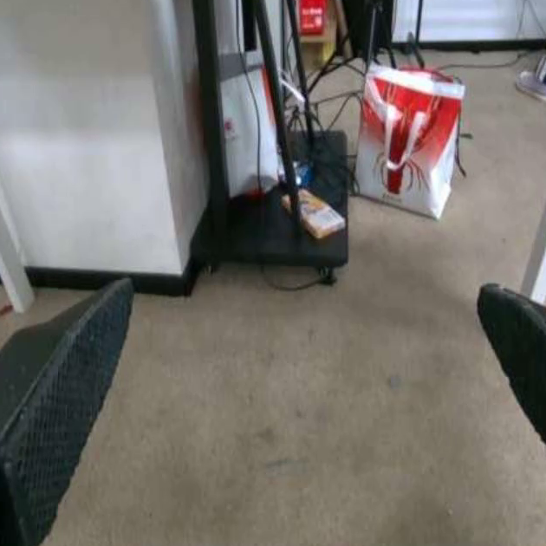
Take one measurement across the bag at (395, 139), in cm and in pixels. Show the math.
Actual size ≈ 28.3 cm
Edges: (360, 135), (456, 147)
Apparent size = sqrt((456 - 360)^2 + (147 - 135)^2) = 97 px
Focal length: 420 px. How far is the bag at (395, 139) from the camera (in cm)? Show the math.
Depth = focal length * actual size / apparent size = 420 * 28.3 / 97 = 122.5 cm
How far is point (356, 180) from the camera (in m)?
1.388
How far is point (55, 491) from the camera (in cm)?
7.6
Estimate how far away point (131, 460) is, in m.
0.786
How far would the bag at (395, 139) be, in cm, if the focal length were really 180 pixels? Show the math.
Depth = focal length * actual size / apparent size = 180 * 28.3 / 97 = 52.5 cm
